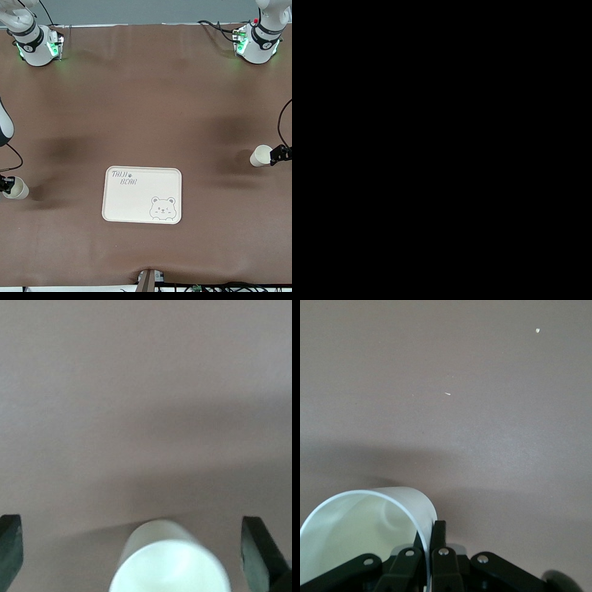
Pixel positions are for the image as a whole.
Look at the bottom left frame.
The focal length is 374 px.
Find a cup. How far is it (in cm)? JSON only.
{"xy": [169, 580], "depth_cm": 31.3}
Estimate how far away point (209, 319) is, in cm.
33.1
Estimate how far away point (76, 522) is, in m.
0.312
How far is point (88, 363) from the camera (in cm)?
31.9
